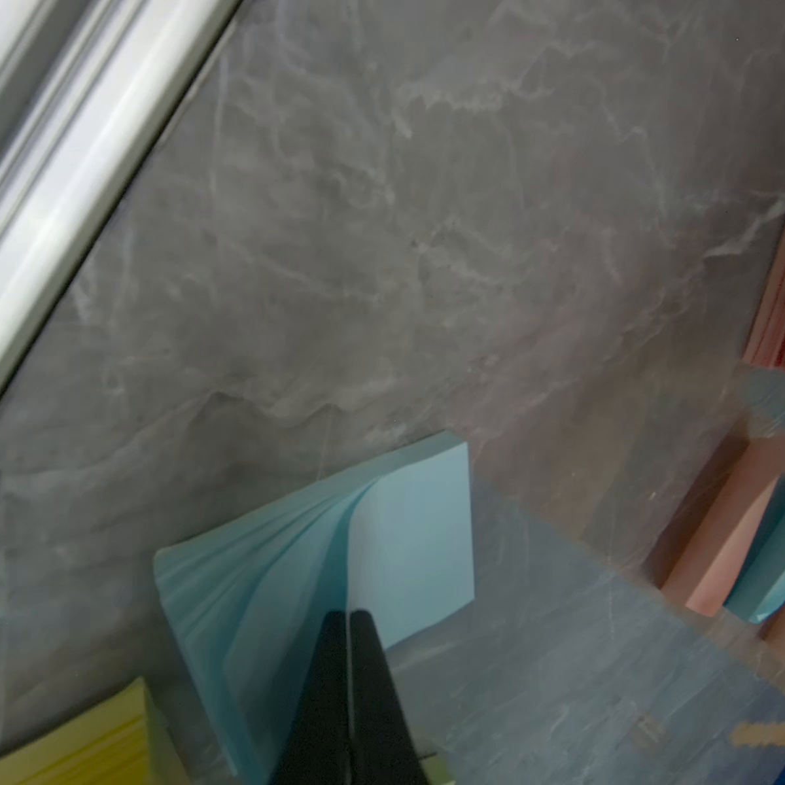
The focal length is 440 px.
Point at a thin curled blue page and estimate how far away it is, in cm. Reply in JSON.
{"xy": [364, 541], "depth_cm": 11.3}
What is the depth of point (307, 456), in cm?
10.4
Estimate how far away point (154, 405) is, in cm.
8.6
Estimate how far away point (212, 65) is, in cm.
7.5
